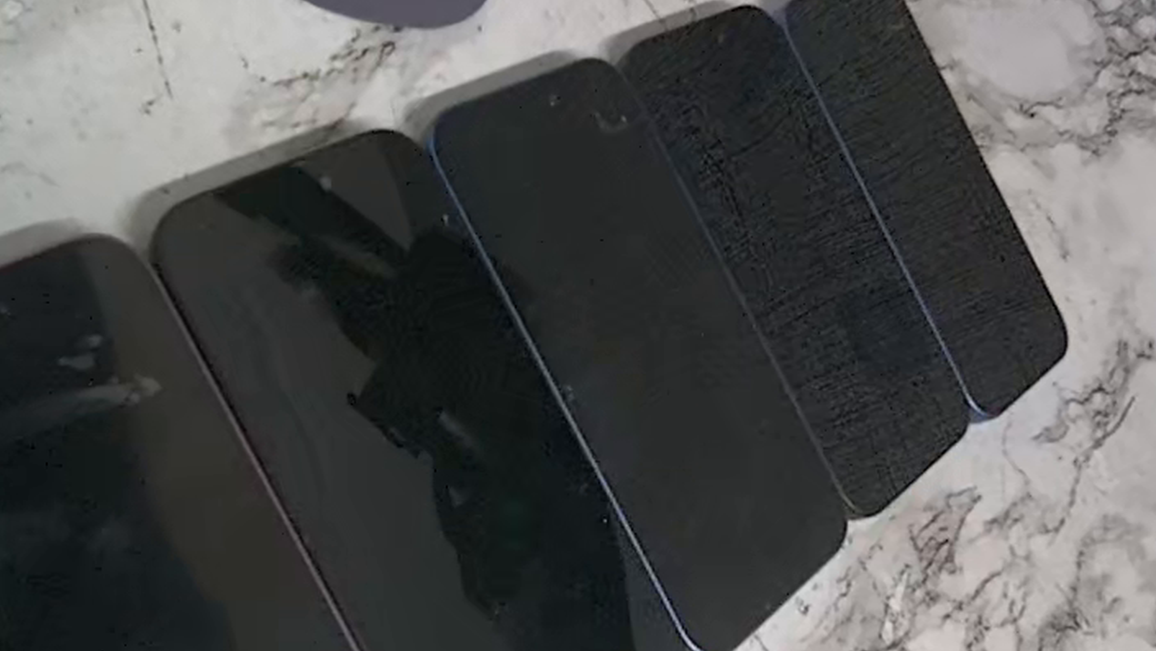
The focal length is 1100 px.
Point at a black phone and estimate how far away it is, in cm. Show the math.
Position in the image: (722, 82)
Edges: (689, 22), (920, 475)
Size in the image = sqrt((920 - 689)^2 + (475 - 22)^2) = 508 px
Actual size ≈ 14.6 cm
Distance = focal length * actual size / size in the image = 1100 * 14.6 / 508 = 31.6 cm
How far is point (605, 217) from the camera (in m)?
0.293
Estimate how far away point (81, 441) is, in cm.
20.7
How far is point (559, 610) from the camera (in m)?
0.252
